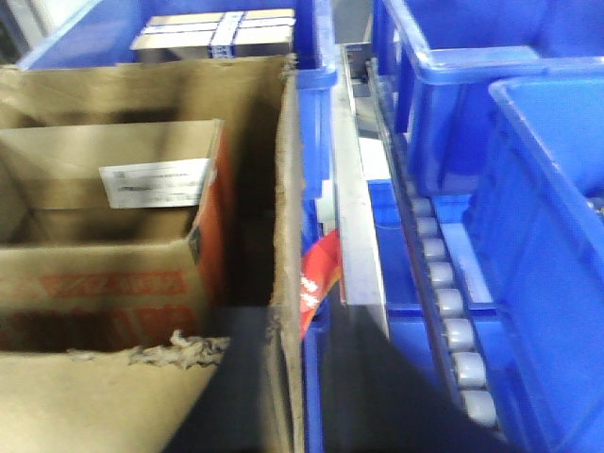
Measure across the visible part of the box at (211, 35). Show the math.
Actual span ≈ 24.0 cm
Endpoints: (134, 40), (292, 30)
Span in the image = √((292 − 134)² + (40 − 30)²) = 158 px
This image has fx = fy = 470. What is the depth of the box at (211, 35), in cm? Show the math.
Depth = focal length × actual span / span in the image = 470 × 24.0 / 158 = 71.4 cm
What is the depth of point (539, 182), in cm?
35.8
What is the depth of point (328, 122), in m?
0.527
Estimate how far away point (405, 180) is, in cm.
60.2
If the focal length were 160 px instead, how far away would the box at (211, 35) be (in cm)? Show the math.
Depth = focal length × actual span / span in the image = 160 × 24.0 / 158 = 24.3 cm
